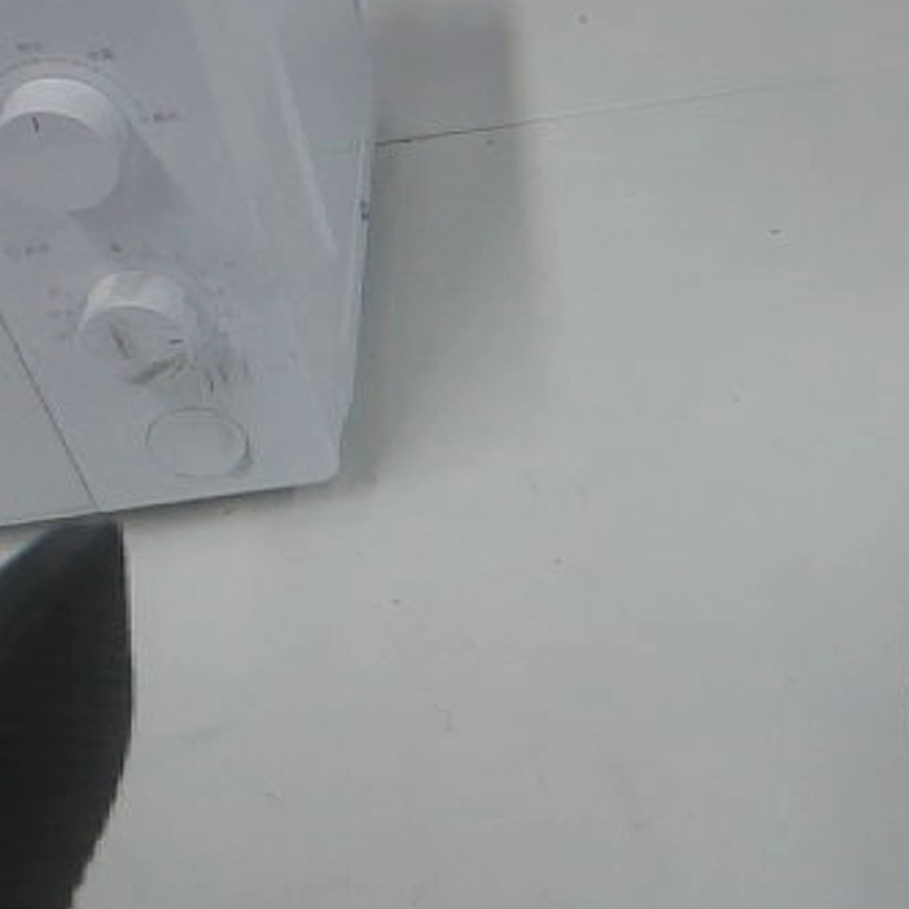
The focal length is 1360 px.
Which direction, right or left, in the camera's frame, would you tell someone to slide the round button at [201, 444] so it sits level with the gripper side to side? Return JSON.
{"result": "right"}
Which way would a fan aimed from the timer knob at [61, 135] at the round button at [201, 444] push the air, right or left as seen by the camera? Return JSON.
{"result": "right"}
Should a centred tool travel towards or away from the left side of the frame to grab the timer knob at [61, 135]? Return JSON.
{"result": "towards"}
